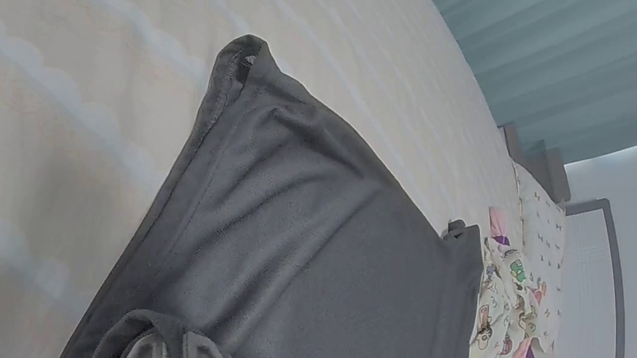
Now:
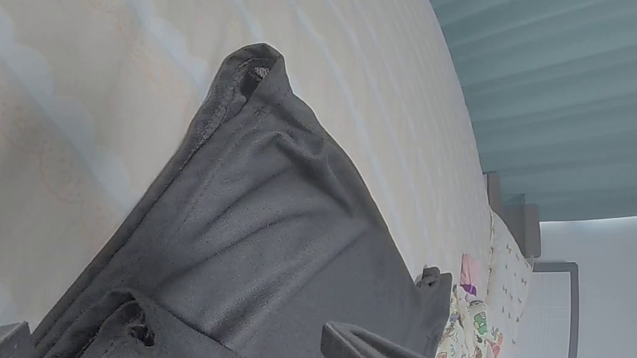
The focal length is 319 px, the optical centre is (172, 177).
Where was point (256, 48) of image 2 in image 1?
[243, 40]
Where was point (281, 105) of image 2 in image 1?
[273, 83]
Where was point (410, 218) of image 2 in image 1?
[424, 176]
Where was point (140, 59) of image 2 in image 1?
[146, 66]
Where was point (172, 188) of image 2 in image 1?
[191, 166]
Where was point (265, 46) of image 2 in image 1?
[250, 37]
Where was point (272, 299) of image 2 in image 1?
[297, 256]
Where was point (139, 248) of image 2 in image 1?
[172, 218]
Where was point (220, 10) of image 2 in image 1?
[207, 14]
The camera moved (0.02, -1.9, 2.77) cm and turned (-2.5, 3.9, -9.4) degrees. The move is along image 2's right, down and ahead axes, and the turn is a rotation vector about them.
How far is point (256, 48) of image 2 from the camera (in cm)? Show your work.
In image 1: (243, 40)
Lens distortion: too large to triangulate
Depth by eye ≈ 18.7 cm
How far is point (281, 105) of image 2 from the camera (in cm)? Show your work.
In image 1: (273, 83)
Lens distortion: small
Without the rotation = (273, 83) rotated by (2.5, -3.9, 9.4) degrees = (266, 86)
Disparity in y = 86 - 105 = -19 px
Pixels from centre = 86 - 177 = -91 px
Depth = (focal length * move down - pixels from centre * move ahead) / disparity = (319 * (-1.9) - (-91) * 2.77) / (-19) = (-606.1 - (-252.07)) / (-19) = -354.03 / (-19) = 18.6 cm
